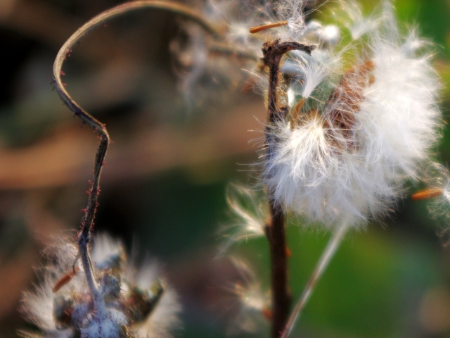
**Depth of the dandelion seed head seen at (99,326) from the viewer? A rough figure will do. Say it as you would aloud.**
Four inches

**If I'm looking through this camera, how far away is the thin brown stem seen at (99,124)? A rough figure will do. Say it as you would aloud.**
Four inches

